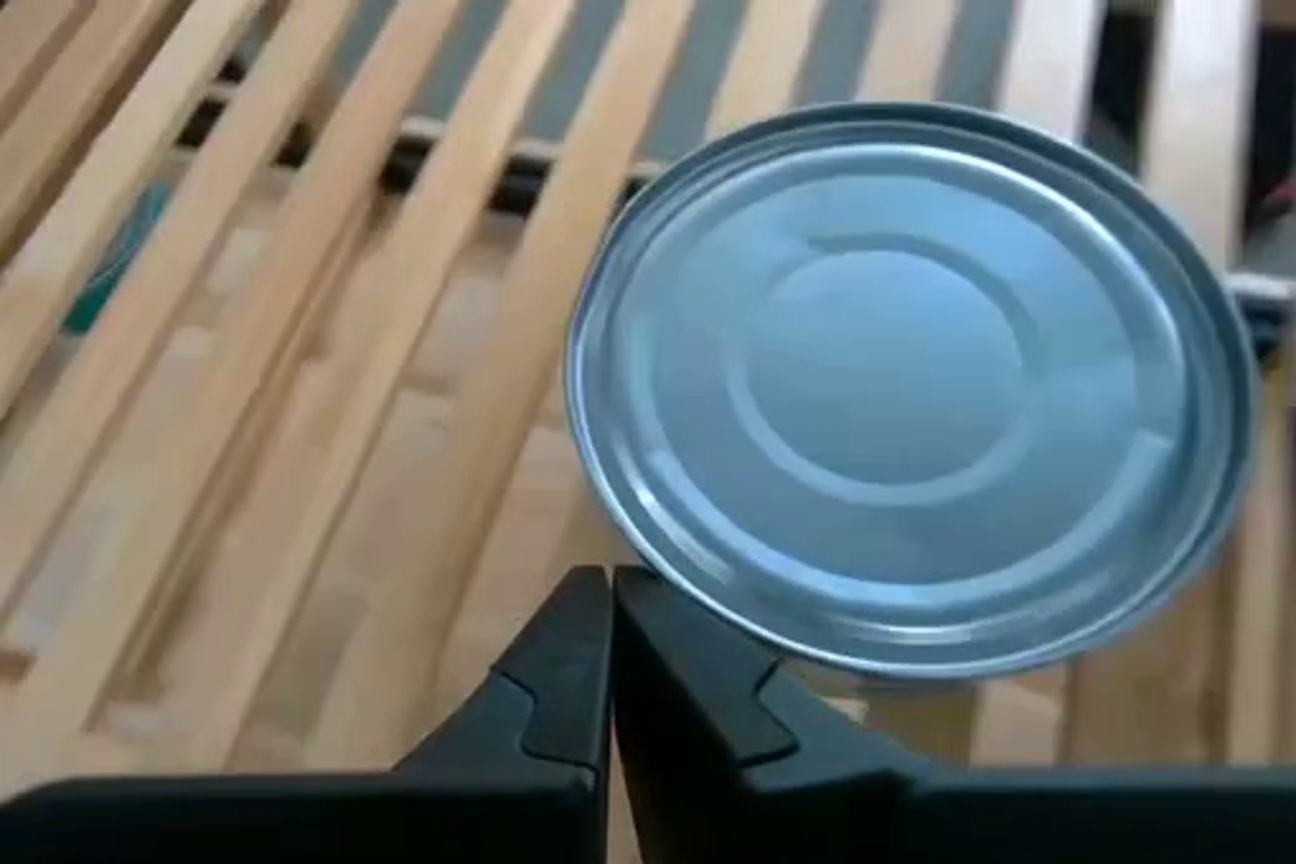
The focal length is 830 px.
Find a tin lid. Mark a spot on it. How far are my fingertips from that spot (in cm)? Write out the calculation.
Where the fingertips would meet: pixel (620, 600), depth ≈ 10.9 cm
Tin lid: pixel (911, 382), depth ≈ 10.7 cm
Forward = object depth - fingertip depth = 10.7 - 10.9 = -0.2 cm
Right of the fingertips ≈ 3.8 cm
Down from the fingertips ≈ -2.9 cm
Total distance = √(forward² + right² + down²) = √((-0.2)² + 3.8² + (-2.9)²) = 4.8 cm
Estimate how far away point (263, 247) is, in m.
0.174
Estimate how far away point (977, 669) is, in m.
0.092
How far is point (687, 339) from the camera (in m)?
0.113
